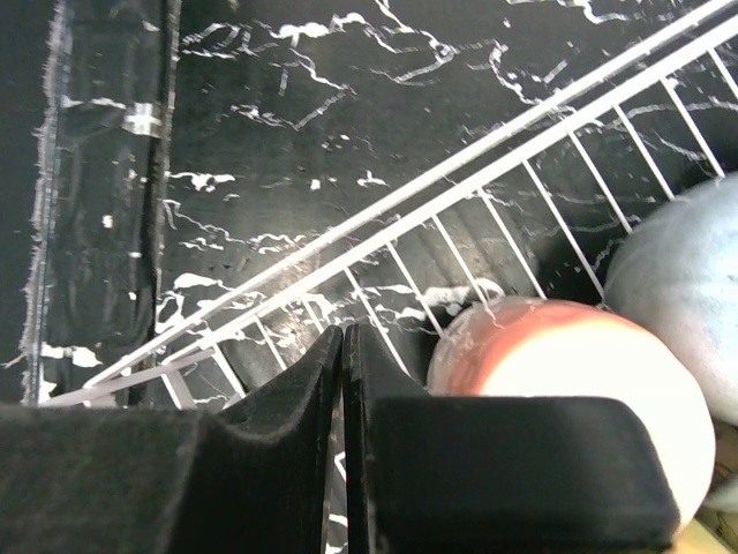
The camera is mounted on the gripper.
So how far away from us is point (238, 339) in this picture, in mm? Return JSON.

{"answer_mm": 282}

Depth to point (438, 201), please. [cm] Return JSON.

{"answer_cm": 22.5}

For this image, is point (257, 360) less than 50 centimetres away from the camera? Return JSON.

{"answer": true}

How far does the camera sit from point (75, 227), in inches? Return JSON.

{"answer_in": 11.5}

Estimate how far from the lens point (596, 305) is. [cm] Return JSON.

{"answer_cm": 26.5}

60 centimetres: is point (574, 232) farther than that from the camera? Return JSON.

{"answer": false}

